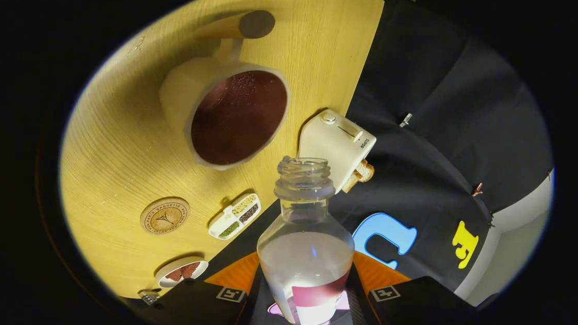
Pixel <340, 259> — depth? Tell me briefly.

Pixel <340, 259> lies at roughly 8 centimetres from the camera.

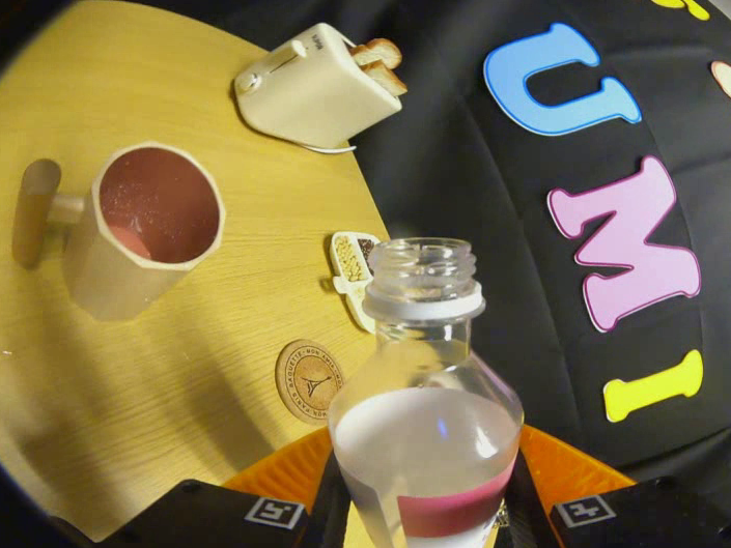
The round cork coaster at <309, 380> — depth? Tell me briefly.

The round cork coaster at <309, 380> lies at roughly 29 centimetres from the camera.

